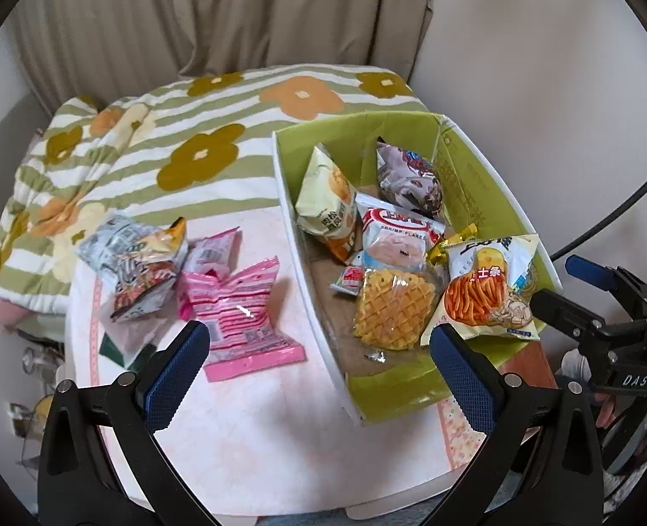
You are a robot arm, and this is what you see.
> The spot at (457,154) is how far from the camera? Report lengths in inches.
12.7 inches
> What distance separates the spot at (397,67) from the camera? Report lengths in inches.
41.0 inches
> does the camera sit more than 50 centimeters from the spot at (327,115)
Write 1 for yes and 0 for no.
1
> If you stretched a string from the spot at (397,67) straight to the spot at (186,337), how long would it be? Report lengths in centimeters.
148.5 centimeters
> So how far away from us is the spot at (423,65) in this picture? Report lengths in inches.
37.4 inches
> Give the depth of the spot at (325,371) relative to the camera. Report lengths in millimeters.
293 millimeters
